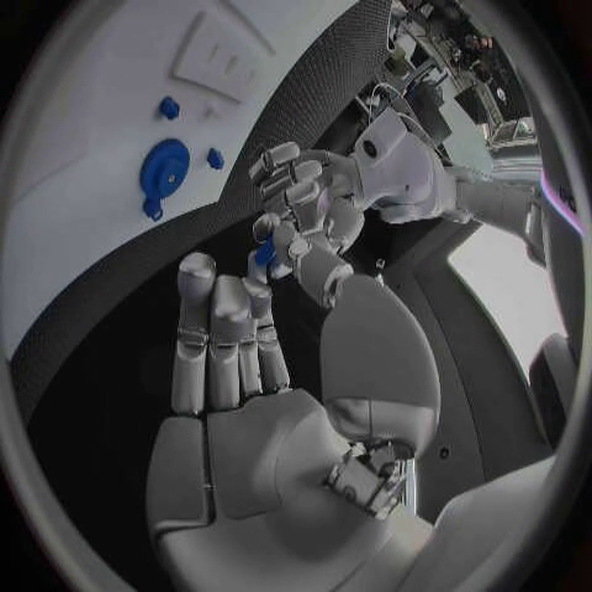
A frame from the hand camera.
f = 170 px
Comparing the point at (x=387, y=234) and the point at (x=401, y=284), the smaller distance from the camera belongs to the point at (x=401, y=284).
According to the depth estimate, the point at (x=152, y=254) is 0.7 feet from the camera.
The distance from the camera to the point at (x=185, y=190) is 0.6 feet.
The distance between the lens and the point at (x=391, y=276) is 8.8 feet.
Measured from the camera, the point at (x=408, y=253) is 8.1 feet away.
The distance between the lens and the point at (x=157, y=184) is 0.4 feet.
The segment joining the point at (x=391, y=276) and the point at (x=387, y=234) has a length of 2.1 feet.
